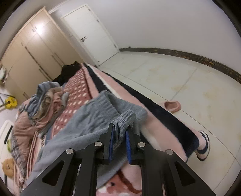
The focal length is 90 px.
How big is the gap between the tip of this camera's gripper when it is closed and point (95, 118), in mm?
59

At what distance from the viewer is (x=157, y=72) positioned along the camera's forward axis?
1067mm

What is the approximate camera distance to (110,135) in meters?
0.091

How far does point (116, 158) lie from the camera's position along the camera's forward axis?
0.415 ft

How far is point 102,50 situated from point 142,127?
278.2 centimetres

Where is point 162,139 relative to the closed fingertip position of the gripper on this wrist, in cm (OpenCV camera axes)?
(7.1, 2.3, 0.0)

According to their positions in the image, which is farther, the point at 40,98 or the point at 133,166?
the point at 40,98

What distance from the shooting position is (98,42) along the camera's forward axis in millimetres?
2220

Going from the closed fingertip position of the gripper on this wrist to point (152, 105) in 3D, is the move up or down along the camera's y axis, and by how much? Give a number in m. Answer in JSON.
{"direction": "up", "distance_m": 0.031}

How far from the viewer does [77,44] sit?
199.8 centimetres

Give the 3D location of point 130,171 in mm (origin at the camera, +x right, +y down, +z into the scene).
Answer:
(19, 107, 116)

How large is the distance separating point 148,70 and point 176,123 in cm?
118.4

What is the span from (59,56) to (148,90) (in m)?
1.921

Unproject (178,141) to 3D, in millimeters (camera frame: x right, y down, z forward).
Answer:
(98, 62, 117)

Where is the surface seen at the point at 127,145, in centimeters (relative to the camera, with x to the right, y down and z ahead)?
(0.9, 4.1, 8.3)

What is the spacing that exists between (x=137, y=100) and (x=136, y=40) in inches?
75.86

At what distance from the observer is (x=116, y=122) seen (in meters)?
0.113

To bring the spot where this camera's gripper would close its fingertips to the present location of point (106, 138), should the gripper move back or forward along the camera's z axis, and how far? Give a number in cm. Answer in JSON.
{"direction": "back", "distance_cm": 4.1}

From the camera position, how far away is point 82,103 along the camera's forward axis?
1.056ft

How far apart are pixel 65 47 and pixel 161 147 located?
2.234 m

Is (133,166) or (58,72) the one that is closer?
(133,166)

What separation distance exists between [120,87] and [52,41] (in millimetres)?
2159

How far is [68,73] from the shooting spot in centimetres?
88.6

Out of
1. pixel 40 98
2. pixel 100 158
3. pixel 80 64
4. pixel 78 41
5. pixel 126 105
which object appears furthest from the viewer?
pixel 78 41

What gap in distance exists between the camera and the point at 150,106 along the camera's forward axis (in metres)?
0.191

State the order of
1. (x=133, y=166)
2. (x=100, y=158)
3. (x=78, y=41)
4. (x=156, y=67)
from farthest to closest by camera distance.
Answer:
(x=78, y=41), (x=156, y=67), (x=133, y=166), (x=100, y=158)

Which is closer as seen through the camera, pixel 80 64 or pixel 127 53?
pixel 80 64
